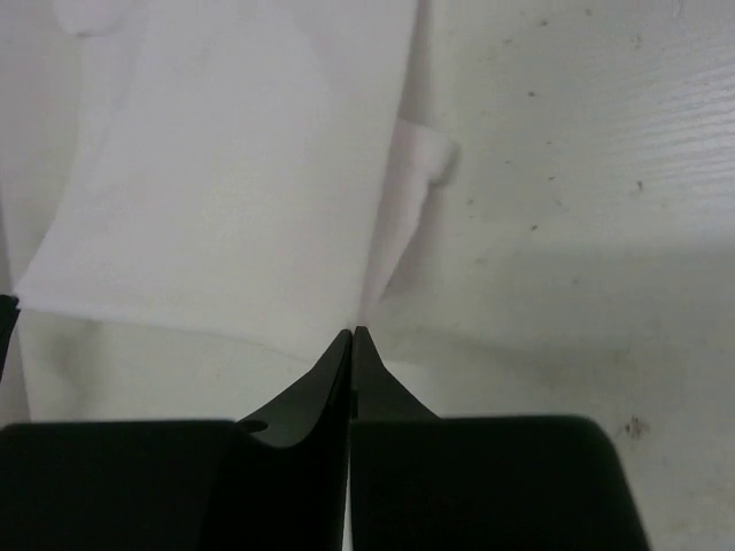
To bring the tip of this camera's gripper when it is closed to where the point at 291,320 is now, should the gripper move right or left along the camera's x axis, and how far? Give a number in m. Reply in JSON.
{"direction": "left", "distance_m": 0.038}

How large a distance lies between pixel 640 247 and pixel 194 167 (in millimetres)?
259

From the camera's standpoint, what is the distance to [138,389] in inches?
15.13

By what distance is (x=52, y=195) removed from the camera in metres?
0.47

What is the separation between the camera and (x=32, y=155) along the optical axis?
49.6cm

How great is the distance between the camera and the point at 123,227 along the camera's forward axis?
33.6cm

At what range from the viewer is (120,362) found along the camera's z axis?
403 millimetres

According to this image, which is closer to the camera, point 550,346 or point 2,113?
point 550,346

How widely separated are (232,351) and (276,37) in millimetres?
186

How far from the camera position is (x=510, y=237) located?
16.9 centimetres

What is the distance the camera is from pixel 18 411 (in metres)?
0.65

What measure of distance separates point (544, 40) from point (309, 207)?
0.423 feet

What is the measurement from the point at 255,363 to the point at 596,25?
0.24 metres

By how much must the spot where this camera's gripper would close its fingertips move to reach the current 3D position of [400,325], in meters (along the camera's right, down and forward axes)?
(0.019, 0.002, 0.056)

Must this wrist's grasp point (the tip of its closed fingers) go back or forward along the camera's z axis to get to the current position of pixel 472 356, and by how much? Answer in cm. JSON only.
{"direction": "forward", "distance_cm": 3.5}

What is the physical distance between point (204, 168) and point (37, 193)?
343mm

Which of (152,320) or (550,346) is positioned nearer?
(550,346)

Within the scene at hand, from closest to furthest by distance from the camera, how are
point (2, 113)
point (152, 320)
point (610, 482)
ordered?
point (610, 482) < point (152, 320) < point (2, 113)

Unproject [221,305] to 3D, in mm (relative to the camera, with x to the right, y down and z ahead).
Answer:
(-94, 17, 287)

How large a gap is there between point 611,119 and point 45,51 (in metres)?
0.53

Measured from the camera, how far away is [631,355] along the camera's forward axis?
0.486 feet

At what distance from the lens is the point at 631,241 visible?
14.5 centimetres

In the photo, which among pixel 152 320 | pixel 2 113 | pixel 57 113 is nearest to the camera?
pixel 152 320

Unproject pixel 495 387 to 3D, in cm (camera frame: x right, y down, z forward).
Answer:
(5.0, 4.3, 17.9)

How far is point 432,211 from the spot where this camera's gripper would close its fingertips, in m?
0.07

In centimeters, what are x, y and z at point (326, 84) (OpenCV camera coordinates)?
(-2.1, -9.4, 21.7)

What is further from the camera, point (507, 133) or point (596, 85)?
point (507, 133)
